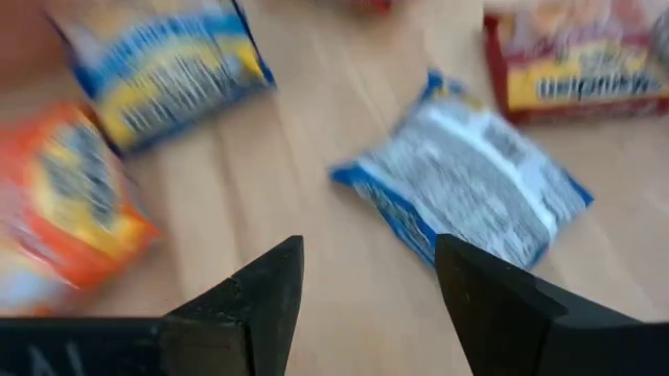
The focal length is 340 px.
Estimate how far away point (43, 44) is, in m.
0.257
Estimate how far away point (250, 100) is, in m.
0.269
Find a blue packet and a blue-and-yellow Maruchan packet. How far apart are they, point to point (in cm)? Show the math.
Blue packet: at (458, 179), depth ≈ 20.2 cm
Blue-and-yellow Maruchan packet: at (168, 63), depth ≈ 23.2 cm
Offset across the image ≈ 20.6 cm
Depth offset = 23.2 − 20.2 = 3.0 cm
Distance = √(offset across the image² + depth offset²) = √(20.6² + 3.0²) = 20.8 cm
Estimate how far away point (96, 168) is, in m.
0.213
